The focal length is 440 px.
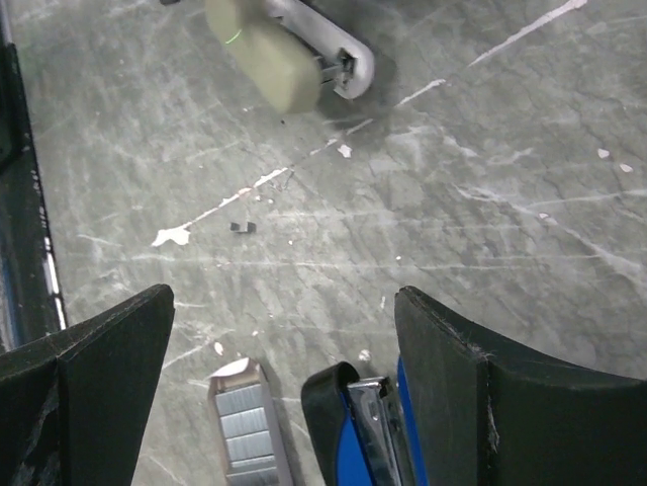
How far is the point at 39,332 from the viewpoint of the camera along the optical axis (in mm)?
342

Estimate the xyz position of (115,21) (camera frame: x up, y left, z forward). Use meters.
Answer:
(0.177, 0.167, 0.339)

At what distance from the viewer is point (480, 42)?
8.76 inches

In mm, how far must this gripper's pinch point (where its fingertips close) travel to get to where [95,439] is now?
72

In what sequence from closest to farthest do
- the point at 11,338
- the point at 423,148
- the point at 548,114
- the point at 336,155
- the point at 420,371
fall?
the point at 420,371 < the point at 548,114 < the point at 423,148 < the point at 336,155 < the point at 11,338

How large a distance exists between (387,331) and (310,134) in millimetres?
120

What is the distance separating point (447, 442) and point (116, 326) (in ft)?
0.266

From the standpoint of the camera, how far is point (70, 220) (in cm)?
34.1

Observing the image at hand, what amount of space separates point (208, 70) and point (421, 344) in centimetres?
25.0

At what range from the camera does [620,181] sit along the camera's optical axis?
7.63 inches

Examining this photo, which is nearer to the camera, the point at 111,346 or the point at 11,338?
the point at 111,346

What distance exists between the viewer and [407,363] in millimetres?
133

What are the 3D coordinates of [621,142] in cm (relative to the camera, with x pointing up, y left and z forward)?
(4.3, -12.8, 19.5)

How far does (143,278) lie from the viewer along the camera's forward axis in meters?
0.302

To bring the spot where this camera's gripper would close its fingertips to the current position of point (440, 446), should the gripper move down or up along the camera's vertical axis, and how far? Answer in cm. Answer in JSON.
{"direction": "down", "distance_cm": 2.9}

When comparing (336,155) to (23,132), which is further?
(23,132)

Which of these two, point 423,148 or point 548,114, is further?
point 423,148

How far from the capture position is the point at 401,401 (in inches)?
8.29

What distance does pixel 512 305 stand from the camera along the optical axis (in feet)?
0.678

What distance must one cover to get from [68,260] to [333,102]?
24.5 cm

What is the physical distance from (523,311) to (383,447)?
0.291 feet

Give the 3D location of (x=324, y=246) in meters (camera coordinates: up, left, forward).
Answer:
(-0.002, 0.000, 0.248)

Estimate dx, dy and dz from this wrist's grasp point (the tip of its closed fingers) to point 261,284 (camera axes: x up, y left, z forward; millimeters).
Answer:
(-7, 24, 114)

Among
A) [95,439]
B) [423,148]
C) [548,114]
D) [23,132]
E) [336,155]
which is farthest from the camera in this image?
[23,132]

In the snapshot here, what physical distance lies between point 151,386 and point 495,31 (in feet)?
0.723

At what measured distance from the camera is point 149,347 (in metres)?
0.123

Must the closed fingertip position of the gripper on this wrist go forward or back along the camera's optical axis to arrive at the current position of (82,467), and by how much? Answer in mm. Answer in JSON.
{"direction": "back", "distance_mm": 63}
